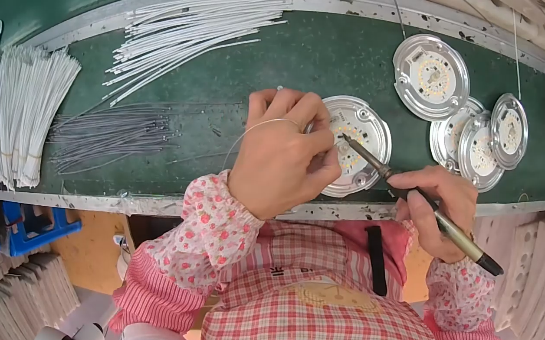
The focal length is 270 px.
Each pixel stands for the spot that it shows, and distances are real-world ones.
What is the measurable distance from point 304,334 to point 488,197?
30.7cm

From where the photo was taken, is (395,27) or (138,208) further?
(138,208)

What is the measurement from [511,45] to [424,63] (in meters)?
0.18

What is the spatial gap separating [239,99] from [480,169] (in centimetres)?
31.0

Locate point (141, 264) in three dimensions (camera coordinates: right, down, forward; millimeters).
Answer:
(-154, 104, 264)

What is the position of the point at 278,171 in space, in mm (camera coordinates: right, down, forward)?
(5, 1, 212)

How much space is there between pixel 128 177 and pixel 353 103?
0.906 feet

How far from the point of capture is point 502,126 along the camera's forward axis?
251 mm

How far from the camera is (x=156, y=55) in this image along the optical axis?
0.27 m

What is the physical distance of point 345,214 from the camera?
0.29 metres

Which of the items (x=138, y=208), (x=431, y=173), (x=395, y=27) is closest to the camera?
(x=431, y=173)

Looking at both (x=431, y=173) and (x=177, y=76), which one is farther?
(x=177, y=76)

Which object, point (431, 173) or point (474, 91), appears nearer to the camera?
point (431, 173)

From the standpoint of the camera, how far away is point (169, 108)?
0.904ft

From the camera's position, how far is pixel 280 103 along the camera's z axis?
23.1cm

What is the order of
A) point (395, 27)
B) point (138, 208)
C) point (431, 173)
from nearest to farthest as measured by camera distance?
point (431, 173) → point (395, 27) → point (138, 208)

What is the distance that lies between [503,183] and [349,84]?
0.27m

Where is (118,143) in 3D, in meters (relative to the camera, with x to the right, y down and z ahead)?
(-0.190, -0.033, 0.286)

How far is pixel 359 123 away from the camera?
27.0cm

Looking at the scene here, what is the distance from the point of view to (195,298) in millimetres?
245

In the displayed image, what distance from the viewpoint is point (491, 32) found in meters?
0.24

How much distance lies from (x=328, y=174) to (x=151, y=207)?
0.688 feet

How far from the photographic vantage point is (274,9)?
10.02 inches
